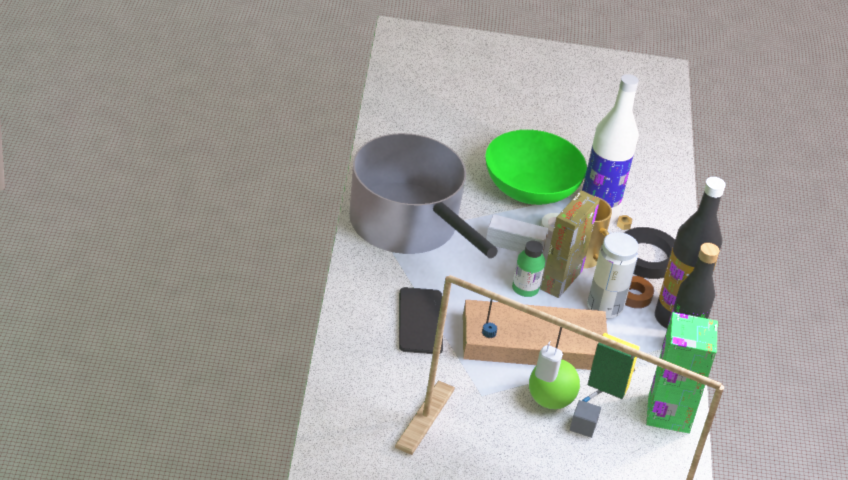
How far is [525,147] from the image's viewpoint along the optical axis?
3.150m

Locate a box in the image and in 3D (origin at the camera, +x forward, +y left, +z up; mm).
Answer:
(673,389), at (2628, -393, -235)

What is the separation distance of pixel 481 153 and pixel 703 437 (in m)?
0.940

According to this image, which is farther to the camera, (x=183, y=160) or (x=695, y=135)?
(x=695, y=135)

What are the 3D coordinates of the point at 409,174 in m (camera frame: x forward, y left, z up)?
(3.060, 0.027, 0.120)

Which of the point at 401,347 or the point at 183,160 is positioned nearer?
the point at 401,347

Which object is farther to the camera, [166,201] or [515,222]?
[166,201]

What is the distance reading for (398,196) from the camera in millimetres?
3042

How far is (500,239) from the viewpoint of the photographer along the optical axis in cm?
296.1

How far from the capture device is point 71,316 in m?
3.818

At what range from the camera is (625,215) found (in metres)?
3.061

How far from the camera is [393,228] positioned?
9.499 feet

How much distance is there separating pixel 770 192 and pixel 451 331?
190.0cm

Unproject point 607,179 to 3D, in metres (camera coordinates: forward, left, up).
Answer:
(2.983, -0.328, 0.108)

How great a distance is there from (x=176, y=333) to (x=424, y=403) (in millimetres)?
1325

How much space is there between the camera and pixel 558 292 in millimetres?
2883

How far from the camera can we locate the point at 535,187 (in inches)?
122.33

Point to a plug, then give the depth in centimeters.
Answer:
(548, 363), 244.0 centimeters

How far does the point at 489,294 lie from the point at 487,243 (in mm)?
346
